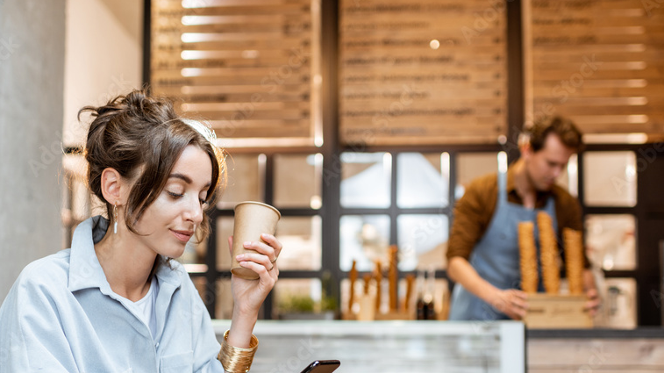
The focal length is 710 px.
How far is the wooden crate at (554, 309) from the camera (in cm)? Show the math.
Edges: (524, 317), (592, 317)
Physical size ≈ 25.3 cm
Apparent size = 592 - 524 = 68 px
Distance = focal length * physical size / apparent size = 710 * 25.3 / 68 = 264.2 cm
